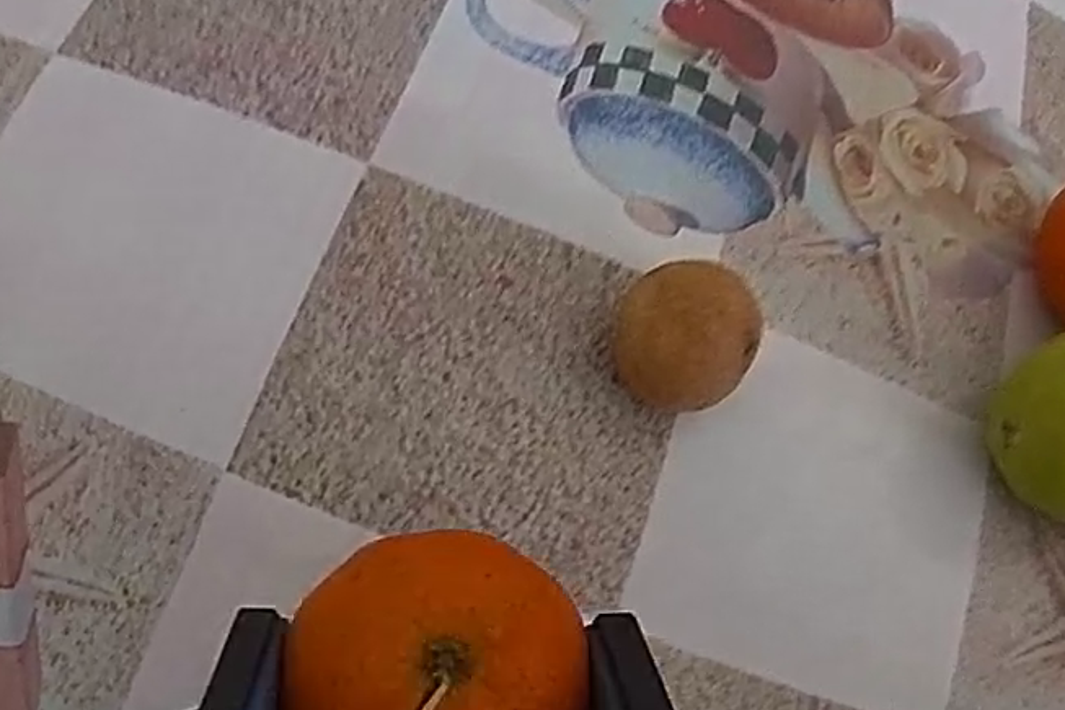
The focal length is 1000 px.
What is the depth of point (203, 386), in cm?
15.9
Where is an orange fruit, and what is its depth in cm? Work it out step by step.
Position in the image: (437, 655)
Endpoints: (281, 686), (587, 686)
Span in pixels = 587 - 281 = 306 px
Actual span ~ 3.3 cm
Depth = focal length * actual span / span in pixels = 1000 * 3.3 / 306 = 10.8 cm
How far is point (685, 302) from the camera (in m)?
0.151
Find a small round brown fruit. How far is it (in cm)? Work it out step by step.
Position in the image: (692, 317)
Endpoints: (681, 410), (694, 262)
Span in pixels = sqrt((694 - 681)**2 + (410 - 262)**2) = 149 px
Actual span ~ 2.3 cm
Depth = focal length * actual span / span in pixels = 1000 * 2.3 / 149 = 15.4 cm
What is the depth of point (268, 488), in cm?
15.5
